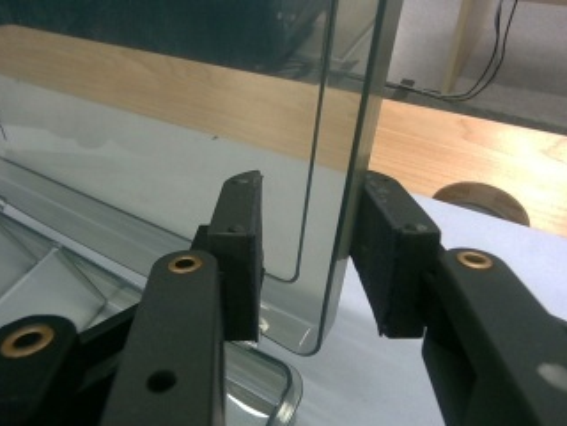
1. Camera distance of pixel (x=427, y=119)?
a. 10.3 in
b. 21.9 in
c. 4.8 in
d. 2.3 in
a. 10.3 in
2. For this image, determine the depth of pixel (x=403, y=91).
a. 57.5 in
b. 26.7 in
a. 57.5 in
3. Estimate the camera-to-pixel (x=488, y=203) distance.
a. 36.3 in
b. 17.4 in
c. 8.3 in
c. 8.3 in
